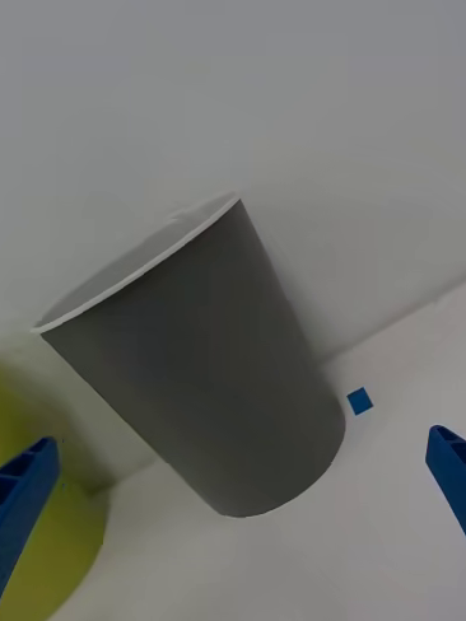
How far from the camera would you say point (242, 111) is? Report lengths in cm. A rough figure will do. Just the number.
48

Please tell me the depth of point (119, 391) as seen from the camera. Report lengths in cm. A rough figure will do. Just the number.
37

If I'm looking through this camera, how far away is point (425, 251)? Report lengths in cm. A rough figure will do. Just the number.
55

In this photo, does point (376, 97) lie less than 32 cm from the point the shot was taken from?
No.

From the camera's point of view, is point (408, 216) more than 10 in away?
Yes.

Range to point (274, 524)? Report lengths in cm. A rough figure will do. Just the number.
40

